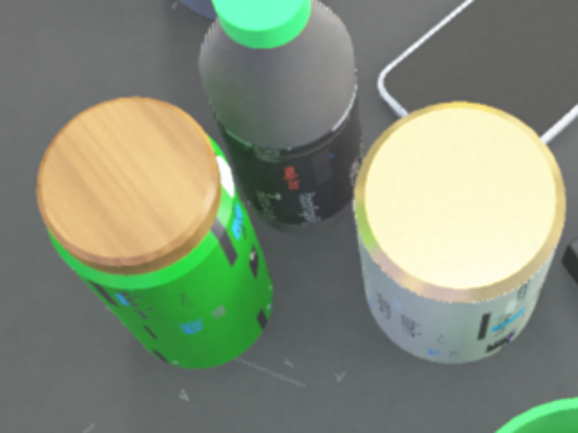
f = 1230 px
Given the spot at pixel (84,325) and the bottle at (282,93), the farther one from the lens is the spot at pixel (84,325).
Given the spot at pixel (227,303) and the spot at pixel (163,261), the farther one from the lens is the spot at pixel (227,303).
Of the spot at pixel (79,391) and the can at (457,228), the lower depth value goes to the can at (457,228).
